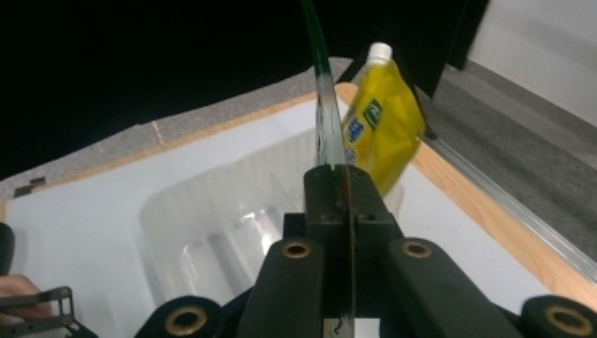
the point at (158,124) depth (from camera): 149 centimeters
true distance the point at (366,150) to the point at (507,103): 164 centimeters
the point at (267,237) distance to camera: 41 centimeters
camera depth of the point at (507,103): 163 centimeters
the point at (343,10) / the point at (267,237) distance: 127 centimeters
